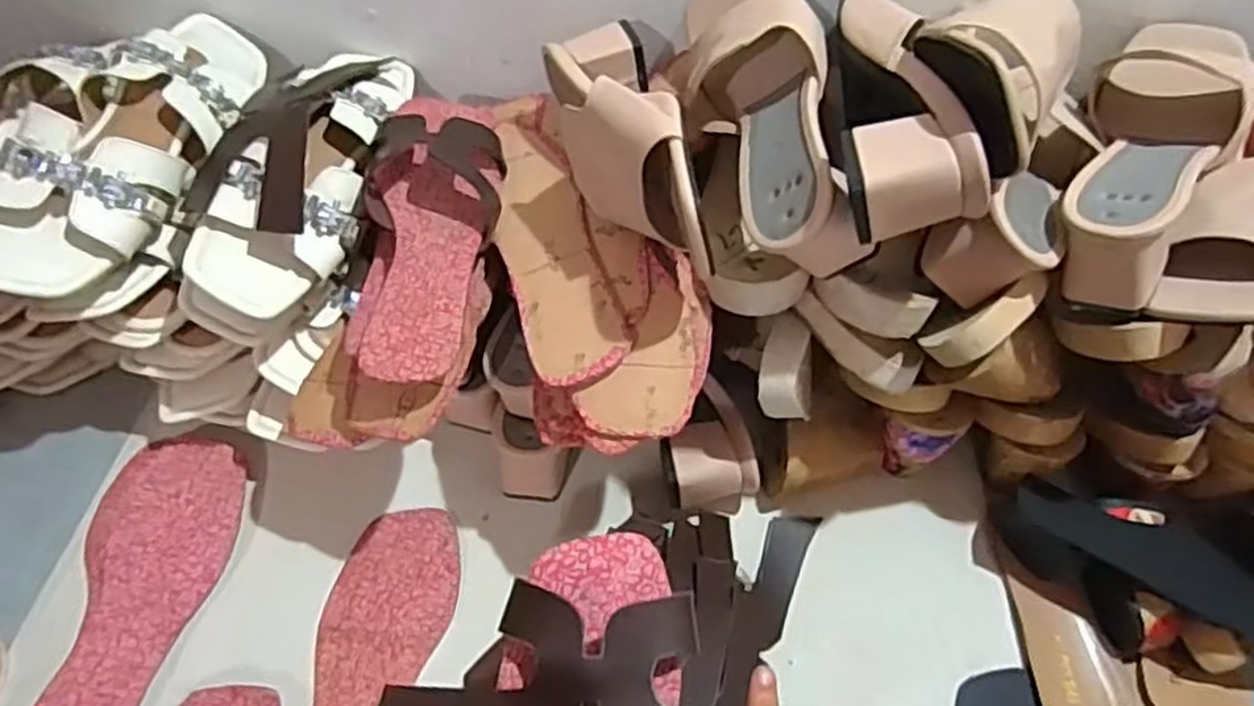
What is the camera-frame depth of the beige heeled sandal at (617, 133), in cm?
51.2
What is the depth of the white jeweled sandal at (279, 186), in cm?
57.0
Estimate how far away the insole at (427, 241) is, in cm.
53.5
